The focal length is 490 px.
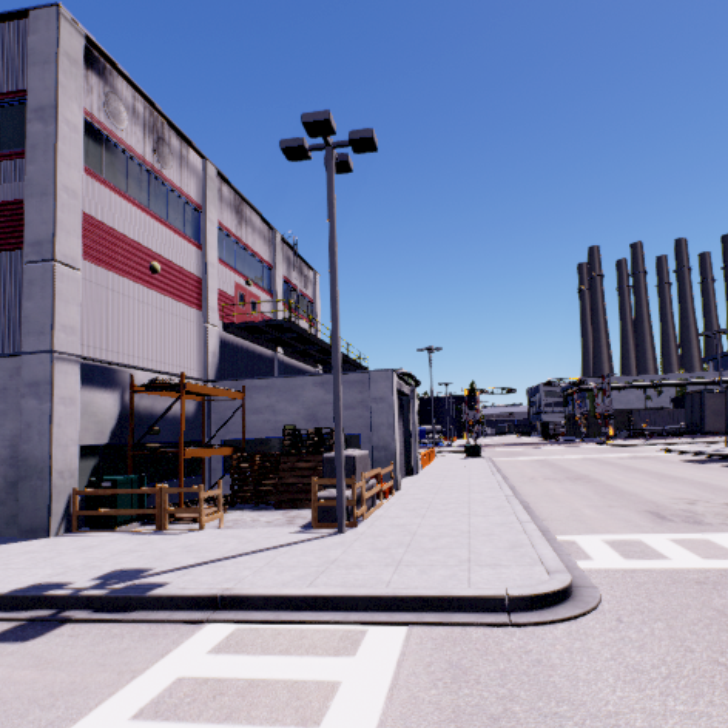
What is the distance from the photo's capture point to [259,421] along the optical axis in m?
21.2

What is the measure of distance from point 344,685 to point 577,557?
244 inches

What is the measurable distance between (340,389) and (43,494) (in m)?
8.39

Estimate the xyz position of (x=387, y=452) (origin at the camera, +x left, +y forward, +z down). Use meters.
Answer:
(-1.02, 19.61, 3.62)

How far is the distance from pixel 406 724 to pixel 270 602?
11.6 feet

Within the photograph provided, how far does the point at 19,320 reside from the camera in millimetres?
14535

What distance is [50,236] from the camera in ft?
47.3

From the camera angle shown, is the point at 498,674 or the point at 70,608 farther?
the point at 70,608

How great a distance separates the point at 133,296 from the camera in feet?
58.2

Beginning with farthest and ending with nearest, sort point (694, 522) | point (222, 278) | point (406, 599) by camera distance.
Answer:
point (222, 278) → point (694, 522) → point (406, 599)

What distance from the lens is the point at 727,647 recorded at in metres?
5.19

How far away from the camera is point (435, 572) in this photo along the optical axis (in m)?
7.92

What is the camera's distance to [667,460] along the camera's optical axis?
104ft

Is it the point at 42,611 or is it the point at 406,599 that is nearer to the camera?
the point at 406,599

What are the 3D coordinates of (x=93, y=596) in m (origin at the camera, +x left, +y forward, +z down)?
(4.22, 7.87, 3.67)

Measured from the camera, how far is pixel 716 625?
227 inches

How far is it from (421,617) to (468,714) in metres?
2.26

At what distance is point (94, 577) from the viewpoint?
29.3ft

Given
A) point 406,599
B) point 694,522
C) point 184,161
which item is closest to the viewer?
point 406,599

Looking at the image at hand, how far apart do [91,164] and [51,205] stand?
2.78 metres

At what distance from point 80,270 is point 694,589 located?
55.9 feet

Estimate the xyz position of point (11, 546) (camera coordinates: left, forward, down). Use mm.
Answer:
(8425, 12270, 4450)

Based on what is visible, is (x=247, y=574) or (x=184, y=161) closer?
(x=247, y=574)
